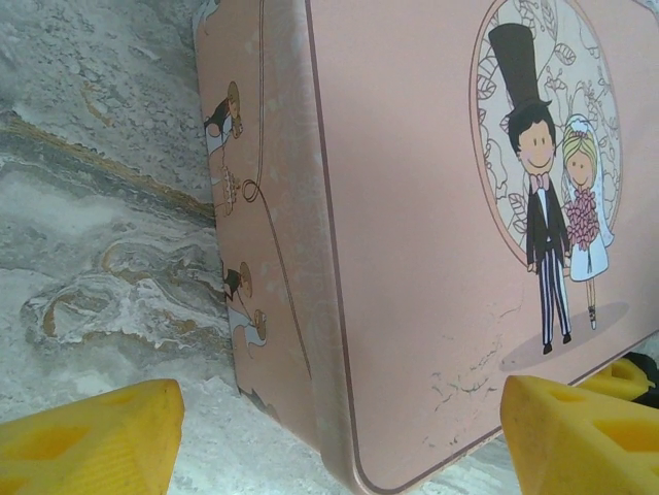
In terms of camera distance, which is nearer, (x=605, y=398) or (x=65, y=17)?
(x=605, y=398)

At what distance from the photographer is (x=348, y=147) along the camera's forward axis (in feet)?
0.34

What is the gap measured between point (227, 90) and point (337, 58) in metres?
0.06

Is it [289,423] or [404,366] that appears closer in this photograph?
[404,366]

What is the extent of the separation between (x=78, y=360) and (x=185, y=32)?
13.3cm

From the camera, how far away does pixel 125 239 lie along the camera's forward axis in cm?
14.9

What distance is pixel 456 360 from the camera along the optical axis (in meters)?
0.12

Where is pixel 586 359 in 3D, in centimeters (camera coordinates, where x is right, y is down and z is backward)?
(10.7, 4.7, -16.9)

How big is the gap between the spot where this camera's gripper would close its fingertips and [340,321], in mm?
19

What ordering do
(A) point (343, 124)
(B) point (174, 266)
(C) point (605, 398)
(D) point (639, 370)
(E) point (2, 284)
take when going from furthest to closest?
(D) point (639, 370), (B) point (174, 266), (E) point (2, 284), (A) point (343, 124), (C) point (605, 398)

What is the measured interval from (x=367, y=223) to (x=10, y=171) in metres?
0.12

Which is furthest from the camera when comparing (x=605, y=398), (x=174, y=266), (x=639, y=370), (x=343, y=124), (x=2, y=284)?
(x=639, y=370)

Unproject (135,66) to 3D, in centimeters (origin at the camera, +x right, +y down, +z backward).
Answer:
(-7.6, -6.9, -15.3)

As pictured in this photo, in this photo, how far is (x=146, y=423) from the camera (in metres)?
0.08

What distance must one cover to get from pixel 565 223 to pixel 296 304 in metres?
0.12

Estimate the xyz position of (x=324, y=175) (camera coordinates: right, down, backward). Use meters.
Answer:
(-0.002, -0.018, -0.101)

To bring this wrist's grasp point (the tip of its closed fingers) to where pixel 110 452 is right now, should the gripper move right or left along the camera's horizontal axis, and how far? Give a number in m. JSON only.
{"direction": "left", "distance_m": 0.038}

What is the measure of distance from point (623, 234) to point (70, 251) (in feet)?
0.78

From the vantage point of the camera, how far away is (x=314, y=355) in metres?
0.11

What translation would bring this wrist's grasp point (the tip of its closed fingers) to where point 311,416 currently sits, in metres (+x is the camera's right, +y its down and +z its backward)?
(-0.008, 0.014, -0.025)

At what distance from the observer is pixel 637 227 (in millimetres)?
204

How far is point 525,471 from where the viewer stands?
0.08m

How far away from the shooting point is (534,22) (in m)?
0.15

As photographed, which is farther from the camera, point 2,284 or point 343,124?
point 2,284

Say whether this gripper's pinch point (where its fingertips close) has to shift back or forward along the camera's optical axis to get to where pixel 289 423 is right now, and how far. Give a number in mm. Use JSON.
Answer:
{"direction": "forward", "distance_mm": 40}

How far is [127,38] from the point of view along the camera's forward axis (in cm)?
15.1

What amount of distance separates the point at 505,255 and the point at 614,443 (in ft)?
0.28
